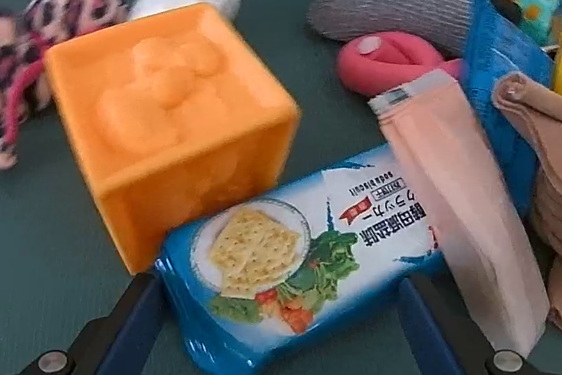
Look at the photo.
If someone blew on the pale orange cube at (180, 127) from the side facing the middle of the photo, which way would it drift in the image, right or left? left
Cropping away the lower part of the picture bit by bit, which of the pale orange cube at (180, 127) or the blue cracker packet at (261, 278) is the last to remain? the pale orange cube
Say someone nudges the pale orange cube at (180, 127) straight away from the middle of the picture. Would it slide right or left? left
